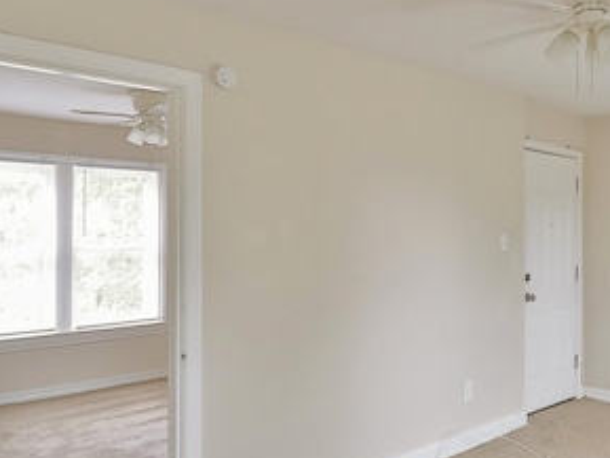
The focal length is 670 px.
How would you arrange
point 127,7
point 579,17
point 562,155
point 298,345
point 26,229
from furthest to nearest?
1. point 26,229
2. point 562,155
3. point 298,345
4. point 127,7
5. point 579,17

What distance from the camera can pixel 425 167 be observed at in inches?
156

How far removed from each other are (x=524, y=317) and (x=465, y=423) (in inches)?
37.0

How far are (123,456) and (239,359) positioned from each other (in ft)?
5.69

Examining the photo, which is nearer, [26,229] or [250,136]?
[250,136]

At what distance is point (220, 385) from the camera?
10.4 ft

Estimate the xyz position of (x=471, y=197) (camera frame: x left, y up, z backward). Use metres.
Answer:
(-1.09, 0.21, -4.22)

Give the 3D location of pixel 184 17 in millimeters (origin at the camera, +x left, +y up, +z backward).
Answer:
(499, 920, -3038)

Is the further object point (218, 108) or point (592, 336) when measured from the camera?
point (592, 336)

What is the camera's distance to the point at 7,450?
4774 mm

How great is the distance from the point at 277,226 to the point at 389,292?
2.82 ft

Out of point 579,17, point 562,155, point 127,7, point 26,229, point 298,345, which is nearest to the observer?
point 579,17

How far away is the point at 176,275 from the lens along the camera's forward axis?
3035 millimetres

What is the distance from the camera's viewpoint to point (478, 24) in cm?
302

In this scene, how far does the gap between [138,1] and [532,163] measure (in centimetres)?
314

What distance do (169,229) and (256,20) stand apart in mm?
1042

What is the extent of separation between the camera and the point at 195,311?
120 inches

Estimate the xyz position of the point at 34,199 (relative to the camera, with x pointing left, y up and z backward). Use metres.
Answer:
(2.25, 0.26, -6.30)

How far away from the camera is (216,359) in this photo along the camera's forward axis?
314cm

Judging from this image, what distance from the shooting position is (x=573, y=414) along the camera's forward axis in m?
4.83

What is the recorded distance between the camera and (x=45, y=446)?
483 cm

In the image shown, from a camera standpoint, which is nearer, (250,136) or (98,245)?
(250,136)

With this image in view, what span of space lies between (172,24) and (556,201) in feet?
11.0
